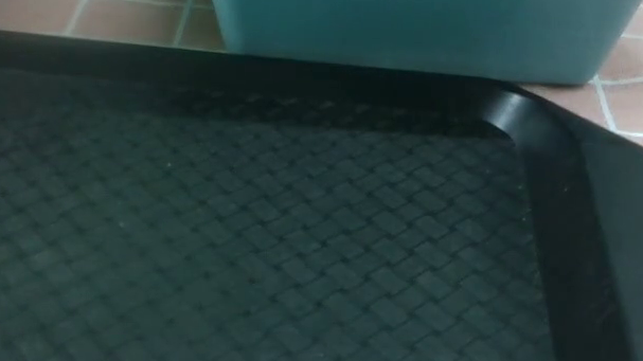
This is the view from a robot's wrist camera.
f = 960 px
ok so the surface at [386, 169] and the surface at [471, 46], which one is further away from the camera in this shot The surface at [471, 46] lies farther out.
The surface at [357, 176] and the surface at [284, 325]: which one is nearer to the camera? The surface at [284, 325], it seems.
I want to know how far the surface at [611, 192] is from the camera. About 342 millimetres.
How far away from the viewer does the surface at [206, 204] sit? It's about 344 millimetres away.
